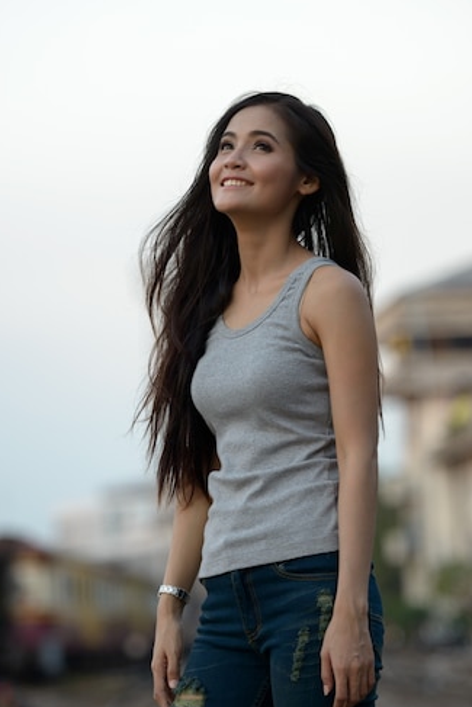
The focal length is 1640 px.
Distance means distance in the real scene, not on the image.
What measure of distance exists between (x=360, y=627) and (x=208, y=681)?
32 cm

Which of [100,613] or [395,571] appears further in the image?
[395,571]

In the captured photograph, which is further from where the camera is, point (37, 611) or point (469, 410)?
point (469, 410)

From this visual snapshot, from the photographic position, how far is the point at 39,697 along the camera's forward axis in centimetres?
2764

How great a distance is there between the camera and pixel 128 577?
143 feet

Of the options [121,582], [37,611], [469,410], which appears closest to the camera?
[37,611]

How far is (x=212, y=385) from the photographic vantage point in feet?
9.59

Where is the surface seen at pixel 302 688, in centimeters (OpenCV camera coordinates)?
(11, 55, 268)

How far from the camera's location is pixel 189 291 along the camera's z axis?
323 centimetres

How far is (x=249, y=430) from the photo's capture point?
2.87 metres

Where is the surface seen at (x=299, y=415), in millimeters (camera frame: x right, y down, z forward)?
(111, 108, 2838)

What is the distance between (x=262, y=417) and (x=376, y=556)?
5818 cm

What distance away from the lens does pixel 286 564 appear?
275cm

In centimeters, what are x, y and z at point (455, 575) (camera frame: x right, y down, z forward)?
(613, 621, 4579)

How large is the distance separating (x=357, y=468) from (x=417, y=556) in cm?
6600

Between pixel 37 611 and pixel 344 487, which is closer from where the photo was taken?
pixel 344 487

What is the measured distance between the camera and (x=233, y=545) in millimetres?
2827

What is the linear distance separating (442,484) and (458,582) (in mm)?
18180

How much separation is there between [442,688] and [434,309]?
172ft

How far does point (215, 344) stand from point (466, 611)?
43067 millimetres

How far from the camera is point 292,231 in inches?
126

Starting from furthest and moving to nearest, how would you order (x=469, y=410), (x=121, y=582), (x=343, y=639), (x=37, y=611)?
(x=469, y=410) → (x=121, y=582) → (x=37, y=611) → (x=343, y=639)

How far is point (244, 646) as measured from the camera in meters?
2.80
